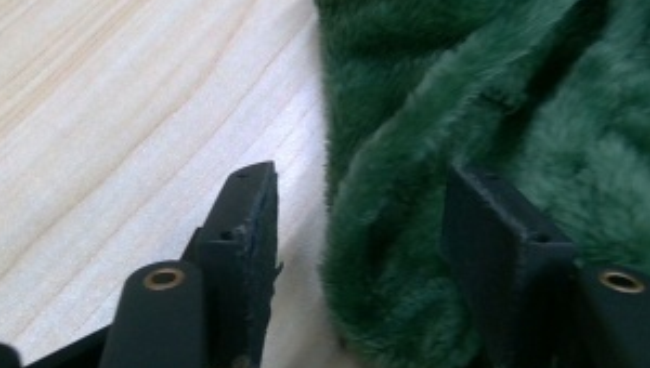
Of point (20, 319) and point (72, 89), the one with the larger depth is point (72, 89).
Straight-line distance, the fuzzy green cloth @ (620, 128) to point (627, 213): 4 centimeters.
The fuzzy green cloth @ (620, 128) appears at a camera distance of 12 centimeters.
